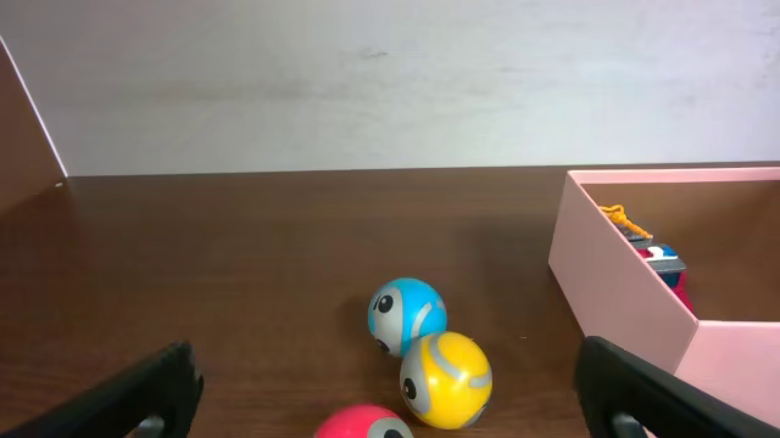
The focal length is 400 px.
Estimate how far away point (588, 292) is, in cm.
31.7
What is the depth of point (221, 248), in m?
0.446
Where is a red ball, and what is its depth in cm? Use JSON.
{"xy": [361, 420], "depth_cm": 20.3}
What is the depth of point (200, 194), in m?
0.571
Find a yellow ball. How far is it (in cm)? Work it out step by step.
Pixel: (445, 369)
Edge pixels: (400, 380), (491, 380)
Apparent size = 491 - 400 = 91 px
Physical size: about 5.5 cm
Distance from the camera = focal length * physical size / apparent size = 400 * 5.5 / 91 = 24.2 cm
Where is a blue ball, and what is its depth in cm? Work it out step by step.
Pixel: (407, 312)
Edge pixels: (372, 333), (438, 293)
Apparent size = sqrt((438 - 372)^2 + (333 - 293)^2) = 77 px
Physical size: about 5.6 cm
Distance from the camera = focal length * physical size / apparent size = 400 * 5.6 / 77 = 29.1 cm
